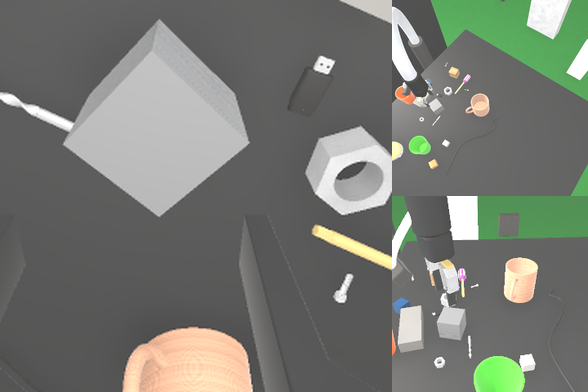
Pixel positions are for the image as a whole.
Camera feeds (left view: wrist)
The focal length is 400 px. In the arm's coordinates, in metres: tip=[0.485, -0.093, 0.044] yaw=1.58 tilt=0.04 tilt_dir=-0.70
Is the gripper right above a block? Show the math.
Block: at (159, 123)
Where the gripper would land: (149, 129)
Gap right in the image ≈ 0.004 m
Gap up in the image ≈ 0.002 m
Image right, in the arm's axes = (cos(yaw), sin(yaw)) = (cos(1.58), sin(1.58)) = (-0.009, 1.000)
Image up, in the arm's axes = (-sin(yaw), cos(yaw)) = (-1.000, -0.009)
Move = gap right · image right + gap up · image up = 0.004 · (-0.009, 1.000) + 0.002 · (-1.000, -0.009) = (-0.002, 0.004) m
New position = tip + move = (0.485, -0.093) + (-0.002, 0.004) = (0.483, -0.089) m
Distance to move = √((-0.002)² + 0.004²) = 0.004 m
Lined up (within 0.02 m)? 0.004 < 0.02, so yes
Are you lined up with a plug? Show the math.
Plug: at (310, 87)
Where the gripper would land: (149, 129)
Gap right in the image ≈ 0.075 m
Gap up in the image ≈ 0.000 m
Image right, in the arm's axes = (cos(yaw), sin(yaw)) = (cos(1.58), sin(1.58)) = (-0.009, 1.000)
Image up, in the arm's axes = (-sin(yaw), cos(yaw)) = (-1.000, -0.009)
Move = gap right · image right + gap up · image up = 0.075 · (-0.009, 1.000) + 0.000 · (-1.000, -0.009) = (-0.001, 0.075) m
New position = tip + move = (0.485, -0.093) + (-0.001, 0.075) = (0.484, -0.018) m
Distance to move = √((-0.001)² + 0.075²) = 0.075 m
Lined up (within 0.02 m)? 0.075 ≥ 0.02, so no
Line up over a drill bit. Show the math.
Drill bit: at (27, 108)
Where the gripper would land: (149, 129)
Gap right in the image ≈ -0.066 m
Gap up in the image ≈ -0.014 m (measured parallel to the ground, though from here the point appears above the landing spot)
Image right, in the arm's axes = (cos(yaw), sin(yaw)) = (cos(1.58), sin(1.58)) = (-0.009, 1.000)
Image up, in the arm's axes = (-sin(yaw), cos(yaw)) = (-1.000, -0.009)
Move = gap right · image right + gap up · image up = -0.066 · (-0.009, 1.000) + (-0.014) · (-1.000, -0.009) = (0.015, -0.066) m
New position = tip + move = (0.485, -0.093) + (0.015, -0.066) = (0.500, -0.159) m
Distance to move = √(0.015² + (-0.066)²) = 0.068 m
Lined up already (within 0.02 m)? 0.068 ≥ 0.02, so no
